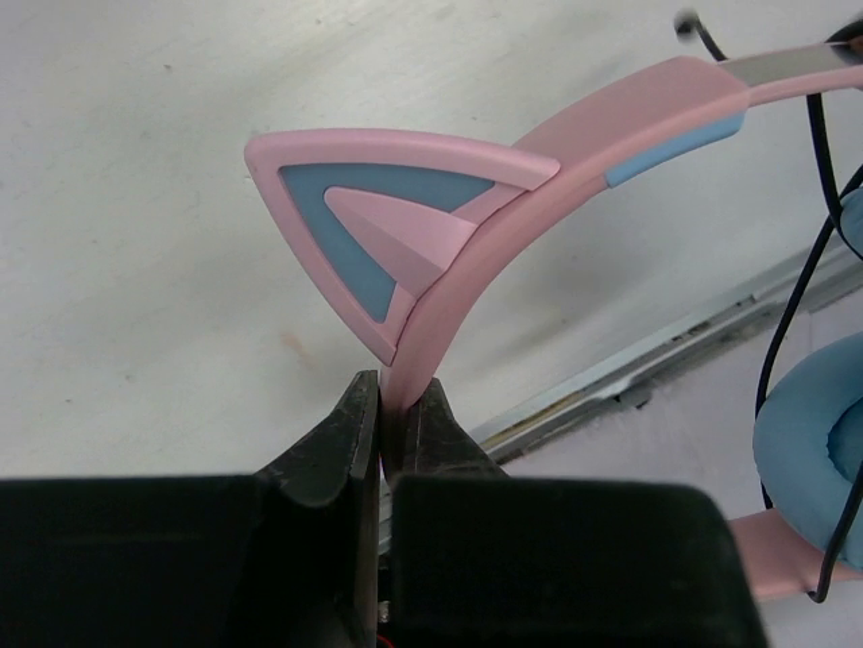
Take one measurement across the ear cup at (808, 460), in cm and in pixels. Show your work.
Physical span ≈ 6.1 cm
Opposite edges: (808, 357), (808, 540)
Apparent span = 540 - 357 = 183 px
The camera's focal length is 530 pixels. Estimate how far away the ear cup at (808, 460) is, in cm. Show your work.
Distance = focal length × physical span / apparent span = 530 × 6.1 / 183 = 17.7 cm
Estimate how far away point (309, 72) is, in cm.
24.0
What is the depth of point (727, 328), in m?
0.330
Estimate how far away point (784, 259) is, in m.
0.319
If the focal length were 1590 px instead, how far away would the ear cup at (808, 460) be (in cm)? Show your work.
Distance = focal length × physical span / apparent span = 1590 × 6.1 / 183 = 53.0 cm
